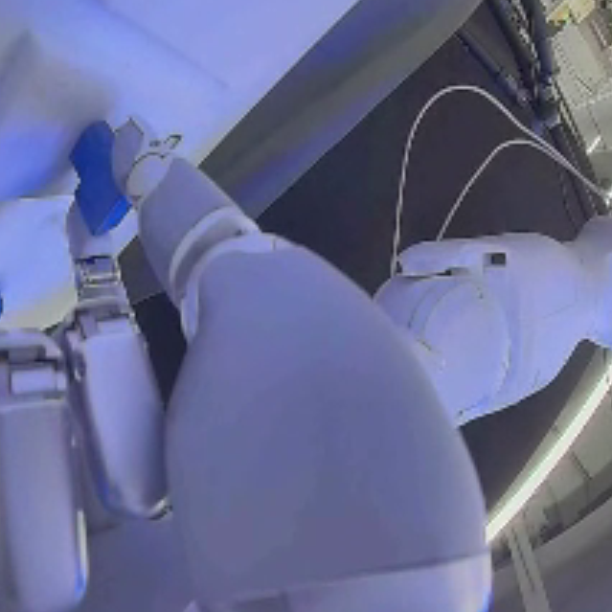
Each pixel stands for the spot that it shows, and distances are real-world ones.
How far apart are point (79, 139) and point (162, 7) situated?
4.8cm

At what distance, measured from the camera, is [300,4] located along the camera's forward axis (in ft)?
0.503

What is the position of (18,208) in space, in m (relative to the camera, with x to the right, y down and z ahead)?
(-0.111, -0.031, 0.121)

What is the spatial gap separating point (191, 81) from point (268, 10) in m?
0.040

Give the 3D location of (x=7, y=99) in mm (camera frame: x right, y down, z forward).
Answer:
(-76, -45, 74)

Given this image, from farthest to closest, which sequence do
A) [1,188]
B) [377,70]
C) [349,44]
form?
[377,70] → [349,44] → [1,188]

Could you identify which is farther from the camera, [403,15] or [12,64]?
[403,15]

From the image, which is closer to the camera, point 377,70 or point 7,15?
point 7,15

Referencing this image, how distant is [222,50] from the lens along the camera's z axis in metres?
0.137

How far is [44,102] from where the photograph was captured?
0.086 metres

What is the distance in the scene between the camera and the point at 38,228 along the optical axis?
146 millimetres

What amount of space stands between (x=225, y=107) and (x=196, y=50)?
0.069 metres

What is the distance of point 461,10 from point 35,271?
521 mm

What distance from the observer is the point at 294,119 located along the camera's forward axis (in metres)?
0.320

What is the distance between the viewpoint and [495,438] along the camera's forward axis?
1.163 meters

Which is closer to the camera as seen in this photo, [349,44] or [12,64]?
[12,64]

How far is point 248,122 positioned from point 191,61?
4.59 inches

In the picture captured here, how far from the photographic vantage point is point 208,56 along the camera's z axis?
0.432 feet

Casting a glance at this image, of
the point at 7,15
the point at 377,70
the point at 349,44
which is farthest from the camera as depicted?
the point at 377,70

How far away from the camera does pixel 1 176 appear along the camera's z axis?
0.091 meters

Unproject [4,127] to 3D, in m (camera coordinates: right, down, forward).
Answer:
(-0.081, -0.040, 0.079)

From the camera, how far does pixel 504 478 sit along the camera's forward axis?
1.204m
